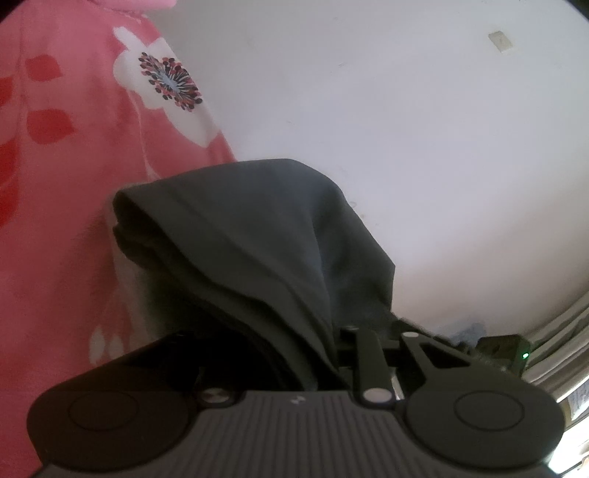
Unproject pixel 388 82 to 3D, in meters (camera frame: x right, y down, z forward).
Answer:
(0.360, -0.662, 0.874)

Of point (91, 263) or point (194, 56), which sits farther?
point (194, 56)

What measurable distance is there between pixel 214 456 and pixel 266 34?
1345mm

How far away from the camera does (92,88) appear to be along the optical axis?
0.18 metres

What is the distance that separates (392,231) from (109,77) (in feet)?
3.36

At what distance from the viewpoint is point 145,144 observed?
0.725 feet

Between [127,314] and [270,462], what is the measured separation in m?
0.14

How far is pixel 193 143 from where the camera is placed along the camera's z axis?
0.30 m

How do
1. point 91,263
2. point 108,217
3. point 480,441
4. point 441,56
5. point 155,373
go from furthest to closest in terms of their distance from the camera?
point 441,56 > point 108,217 > point 91,263 > point 155,373 > point 480,441

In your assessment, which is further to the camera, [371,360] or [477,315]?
[477,315]

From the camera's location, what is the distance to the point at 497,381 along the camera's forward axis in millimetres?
55

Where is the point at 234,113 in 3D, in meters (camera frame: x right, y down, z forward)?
(-0.272, -0.612, 1.076)

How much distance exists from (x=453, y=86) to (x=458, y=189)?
42.6cm

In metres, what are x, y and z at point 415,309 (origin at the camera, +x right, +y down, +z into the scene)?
(0.518, 0.249, 1.094)

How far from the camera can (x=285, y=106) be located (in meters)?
1.01

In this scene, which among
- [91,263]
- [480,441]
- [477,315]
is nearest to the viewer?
[480,441]

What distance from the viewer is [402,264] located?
1.06m

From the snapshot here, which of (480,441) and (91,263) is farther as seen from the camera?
(91,263)

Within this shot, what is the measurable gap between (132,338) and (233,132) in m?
1.14

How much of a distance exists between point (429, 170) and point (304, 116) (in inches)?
20.97

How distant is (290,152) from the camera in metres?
1.06

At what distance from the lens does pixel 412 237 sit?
1.02m

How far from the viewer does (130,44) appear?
256mm
